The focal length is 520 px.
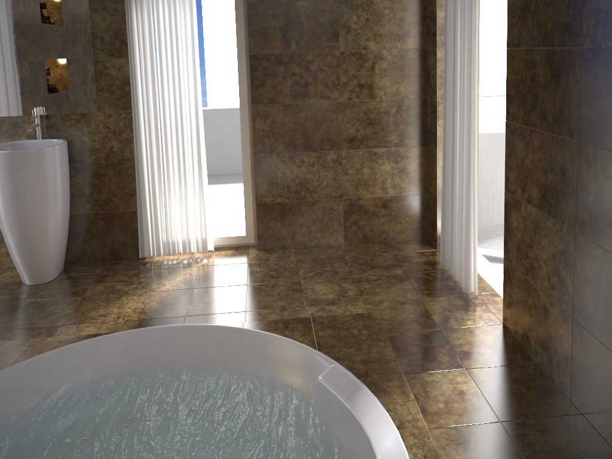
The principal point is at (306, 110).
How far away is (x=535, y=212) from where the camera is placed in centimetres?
231

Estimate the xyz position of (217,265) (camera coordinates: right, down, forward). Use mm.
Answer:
(-605, 1060, 3546)

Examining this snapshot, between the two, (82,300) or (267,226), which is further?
(267,226)

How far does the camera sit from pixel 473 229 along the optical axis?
292cm

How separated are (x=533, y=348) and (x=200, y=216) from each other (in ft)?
7.27

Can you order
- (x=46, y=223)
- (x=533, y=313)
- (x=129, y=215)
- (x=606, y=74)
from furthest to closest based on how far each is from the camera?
(x=129, y=215), (x=46, y=223), (x=533, y=313), (x=606, y=74)

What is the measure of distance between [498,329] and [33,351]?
7.36 feet

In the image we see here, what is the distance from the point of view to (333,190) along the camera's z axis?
376 centimetres

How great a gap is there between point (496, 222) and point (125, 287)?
248cm

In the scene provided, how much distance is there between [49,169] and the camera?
3.21 meters

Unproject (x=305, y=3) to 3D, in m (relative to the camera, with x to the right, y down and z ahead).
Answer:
(-0.01, -0.74, 3.59)

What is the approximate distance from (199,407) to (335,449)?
0.56 meters

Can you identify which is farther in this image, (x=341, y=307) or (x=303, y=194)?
(x=303, y=194)

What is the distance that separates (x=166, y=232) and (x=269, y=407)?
185 centimetres

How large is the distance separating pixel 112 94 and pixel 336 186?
5.59 ft

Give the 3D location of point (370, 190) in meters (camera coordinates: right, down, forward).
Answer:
(0.48, 0.59, 3.79)

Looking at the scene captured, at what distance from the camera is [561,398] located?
2118 millimetres

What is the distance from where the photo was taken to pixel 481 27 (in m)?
3.42

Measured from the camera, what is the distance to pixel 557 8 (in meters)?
2.07

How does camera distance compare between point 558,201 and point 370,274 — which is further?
point 370,274

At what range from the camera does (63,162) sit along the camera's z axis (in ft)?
10.9

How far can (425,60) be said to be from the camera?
146 inches

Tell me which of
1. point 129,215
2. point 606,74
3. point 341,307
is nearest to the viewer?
point 606,74
